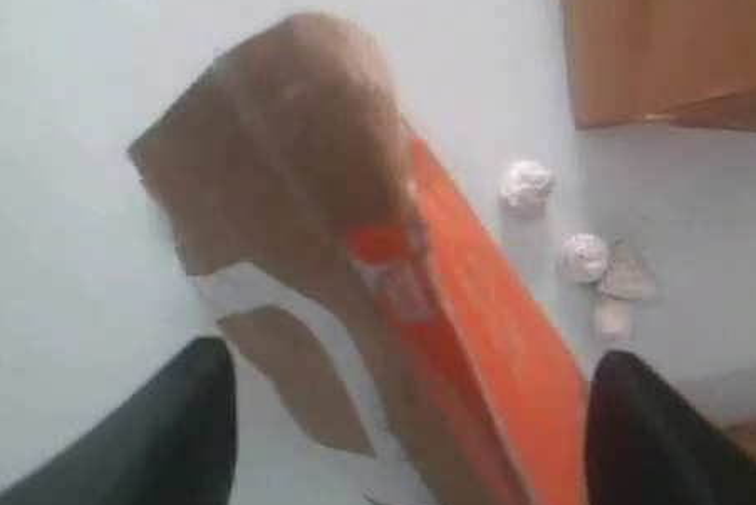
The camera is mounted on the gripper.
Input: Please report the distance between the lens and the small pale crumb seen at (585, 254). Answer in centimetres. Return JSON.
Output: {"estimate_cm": 29.1}
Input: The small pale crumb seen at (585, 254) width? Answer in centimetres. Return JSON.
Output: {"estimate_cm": 1.7}
